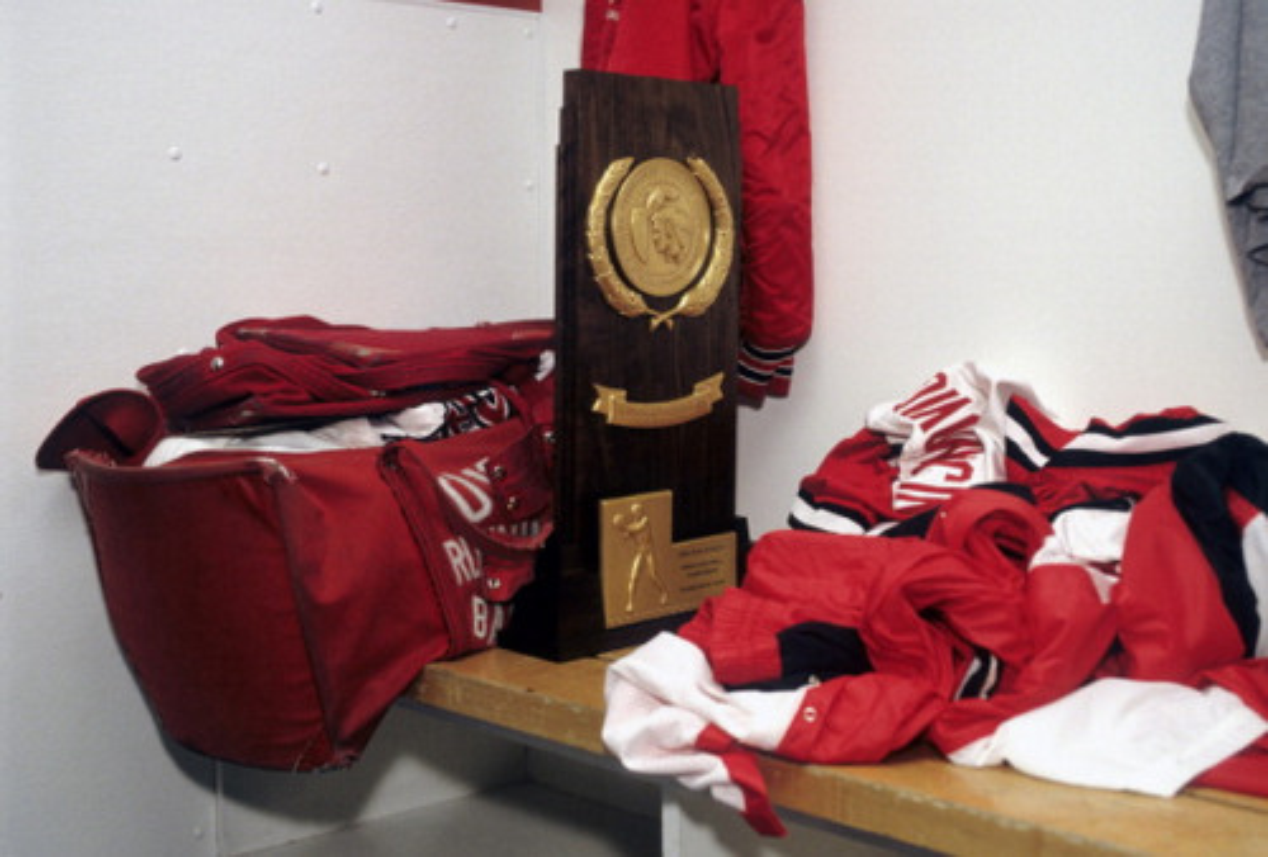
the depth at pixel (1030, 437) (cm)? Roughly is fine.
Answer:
196 centimetres, roughly.
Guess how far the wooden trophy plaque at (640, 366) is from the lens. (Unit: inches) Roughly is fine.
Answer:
It's 79 inches away.
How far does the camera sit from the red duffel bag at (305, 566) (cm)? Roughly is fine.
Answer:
Close to 187 centimetres.
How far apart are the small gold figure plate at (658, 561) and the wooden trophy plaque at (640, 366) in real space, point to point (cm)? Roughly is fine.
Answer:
Roughly 19 centimetres in a straight line.
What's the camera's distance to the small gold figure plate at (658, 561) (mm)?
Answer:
It's roughly 2043 millimetres from the lens.
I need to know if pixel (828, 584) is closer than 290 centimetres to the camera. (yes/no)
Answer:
Yes.
